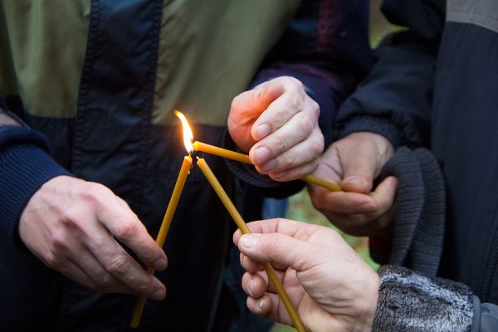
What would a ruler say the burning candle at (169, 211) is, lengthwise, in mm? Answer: Around 195 mm long.
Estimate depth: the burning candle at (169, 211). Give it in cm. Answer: It's 78 cm away.
